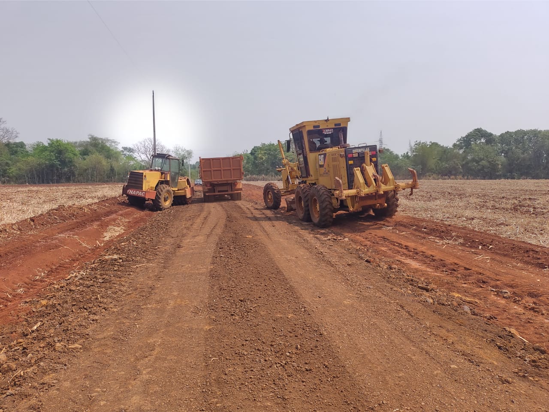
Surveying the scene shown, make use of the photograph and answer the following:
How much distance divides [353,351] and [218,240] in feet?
18.4

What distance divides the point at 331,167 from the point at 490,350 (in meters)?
8.05

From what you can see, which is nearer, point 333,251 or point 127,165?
point 333,251

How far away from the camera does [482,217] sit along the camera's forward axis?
35.6 feet

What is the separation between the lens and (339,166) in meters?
10.6

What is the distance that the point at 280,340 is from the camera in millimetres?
3615

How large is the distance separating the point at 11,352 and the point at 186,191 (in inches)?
610

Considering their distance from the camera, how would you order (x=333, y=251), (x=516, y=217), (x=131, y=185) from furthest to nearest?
1. (x=131, y=185)
2. (x=516, y=217)
3. (x=333, y=251)

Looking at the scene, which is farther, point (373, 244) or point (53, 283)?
point (373, 244)

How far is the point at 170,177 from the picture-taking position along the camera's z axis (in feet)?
58.3

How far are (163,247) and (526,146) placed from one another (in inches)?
2248

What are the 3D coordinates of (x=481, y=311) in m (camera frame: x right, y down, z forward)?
(2.59, 1.32, 4.38)

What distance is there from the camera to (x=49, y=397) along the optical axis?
9.30ft

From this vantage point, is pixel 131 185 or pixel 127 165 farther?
pixel 127 165

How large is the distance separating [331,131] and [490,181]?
30.2 m

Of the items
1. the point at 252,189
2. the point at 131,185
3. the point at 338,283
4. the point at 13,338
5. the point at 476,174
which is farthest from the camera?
the point at 476,174

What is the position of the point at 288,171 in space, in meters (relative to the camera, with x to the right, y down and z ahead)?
(0.54, -1.41, 14.12)

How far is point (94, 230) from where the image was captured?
1037 centimetres

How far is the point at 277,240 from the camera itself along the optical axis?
28.0 feet

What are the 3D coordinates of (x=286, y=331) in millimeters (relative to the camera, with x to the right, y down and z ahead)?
(133, 1361, 3799)

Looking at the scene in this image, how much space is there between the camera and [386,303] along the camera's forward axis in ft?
15.0

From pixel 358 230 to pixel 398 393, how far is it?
7.13 m

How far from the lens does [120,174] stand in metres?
58.5
